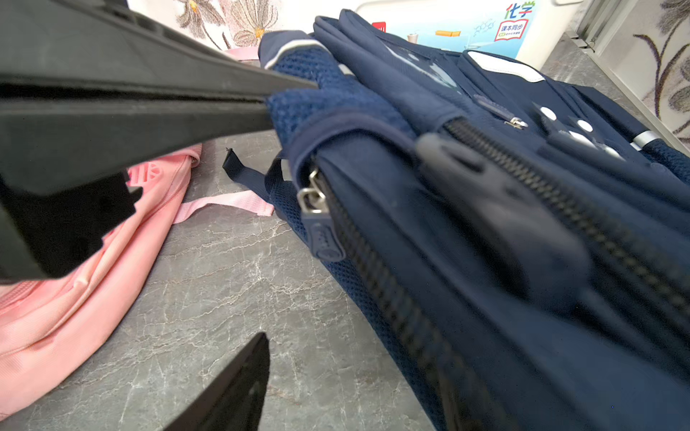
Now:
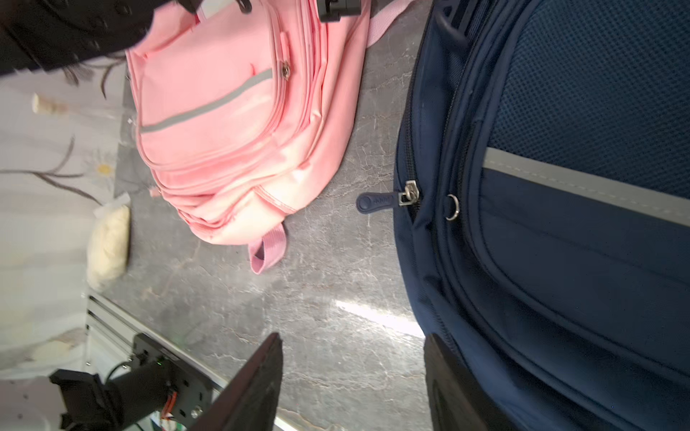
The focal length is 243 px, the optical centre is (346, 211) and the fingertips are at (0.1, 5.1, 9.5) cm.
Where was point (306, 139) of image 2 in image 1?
[53, 311]
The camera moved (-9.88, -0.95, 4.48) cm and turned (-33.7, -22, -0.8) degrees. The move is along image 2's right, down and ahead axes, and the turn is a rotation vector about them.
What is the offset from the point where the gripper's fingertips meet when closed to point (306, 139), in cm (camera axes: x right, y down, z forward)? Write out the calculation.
Match in image 1: (53, 311)
Lens distortion: small
With the camera's turn undone = (53, 311) rotated by (33.7, 22, 0.8) degrees = (221, 152)
Disparity in x = 221 - 306 = -85 px
Pixels from centre = 221 - 346 = -125 px
Depth = (focal length × move right - pixels from centre × move ahead) / disparity = (243 × (-9.88) - (-125) × 4.48) / (-85) = (-2400.84 - (-560)) / (-85) = -1840.84 / (-85) = 21.7 cm
Right of the camera ≈ -3.6 cm
Down from the camera ≈ -6.0 cm
From the fingertips = (right, down, depth) - fingertips = (-3.6, -6.0, 21.7) - (0.1, 5.1, 9.5) = (-3.7, -11.1, 12.2) cm
Between the fingers? no
